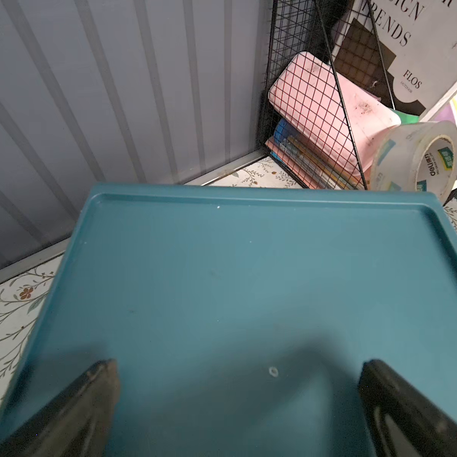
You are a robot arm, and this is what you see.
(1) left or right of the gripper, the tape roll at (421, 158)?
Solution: right
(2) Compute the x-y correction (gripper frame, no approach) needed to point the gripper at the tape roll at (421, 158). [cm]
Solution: 21.2 centimetres right, 2.2 centimetres up
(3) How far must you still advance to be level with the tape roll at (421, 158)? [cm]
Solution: 23.0 centimetres
